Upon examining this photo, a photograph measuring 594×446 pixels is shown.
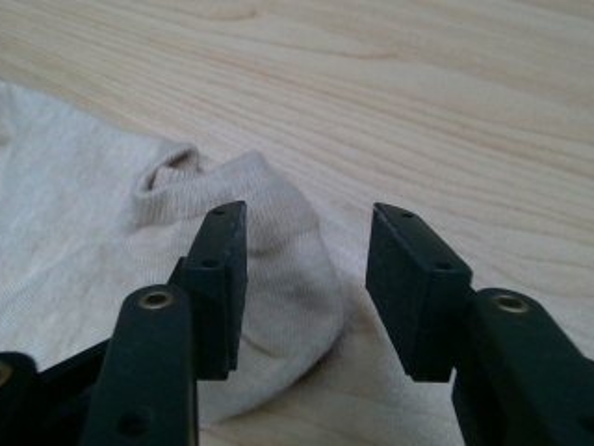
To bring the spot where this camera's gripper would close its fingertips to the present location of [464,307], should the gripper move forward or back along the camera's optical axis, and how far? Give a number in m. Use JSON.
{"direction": "back", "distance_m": 0.039}

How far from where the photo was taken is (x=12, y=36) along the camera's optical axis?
6.86 inches

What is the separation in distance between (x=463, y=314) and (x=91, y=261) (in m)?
0.11

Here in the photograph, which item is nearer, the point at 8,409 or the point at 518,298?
the point at 8,409

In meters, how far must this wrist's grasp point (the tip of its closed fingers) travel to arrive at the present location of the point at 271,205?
0.01

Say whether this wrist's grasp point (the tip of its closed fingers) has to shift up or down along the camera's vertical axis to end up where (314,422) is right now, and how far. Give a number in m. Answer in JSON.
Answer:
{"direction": "down", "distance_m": 0.044}

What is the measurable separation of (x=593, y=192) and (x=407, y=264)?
0.315ft

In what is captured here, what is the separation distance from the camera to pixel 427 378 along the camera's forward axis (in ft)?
0.26

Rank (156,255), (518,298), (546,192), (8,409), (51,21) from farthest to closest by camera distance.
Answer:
(51,21) > (546,192) > (156,255) > (518,298) > (8,409)

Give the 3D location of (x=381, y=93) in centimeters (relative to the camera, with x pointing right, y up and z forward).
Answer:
(3.2, 4.9, 15.6)

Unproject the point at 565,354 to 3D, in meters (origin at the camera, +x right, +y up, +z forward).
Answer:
(0.038, -0.019, 0.060)

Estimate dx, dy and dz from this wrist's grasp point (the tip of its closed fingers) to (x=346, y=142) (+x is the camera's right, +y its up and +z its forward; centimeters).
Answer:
(1.4, 3.5, 3.2)

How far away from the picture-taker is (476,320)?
0.225ft

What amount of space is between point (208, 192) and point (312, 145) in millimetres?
48

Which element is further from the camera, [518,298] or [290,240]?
[290,240]

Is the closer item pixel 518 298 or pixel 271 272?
pixel 518 298

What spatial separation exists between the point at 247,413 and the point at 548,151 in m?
0.13

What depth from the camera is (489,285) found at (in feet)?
0.40

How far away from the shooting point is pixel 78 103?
0.15m

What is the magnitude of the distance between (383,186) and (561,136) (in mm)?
68

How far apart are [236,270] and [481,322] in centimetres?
4.6

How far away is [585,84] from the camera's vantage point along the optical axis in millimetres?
158

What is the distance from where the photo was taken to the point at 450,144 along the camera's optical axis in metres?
0.14

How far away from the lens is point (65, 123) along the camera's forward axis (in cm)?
14.5

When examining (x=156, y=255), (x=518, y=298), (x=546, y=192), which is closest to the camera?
(x=518, y=298)

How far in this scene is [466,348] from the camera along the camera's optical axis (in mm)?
72

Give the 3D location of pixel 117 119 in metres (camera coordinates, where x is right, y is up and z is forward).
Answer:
(-0.069, 0.040, 0.151)
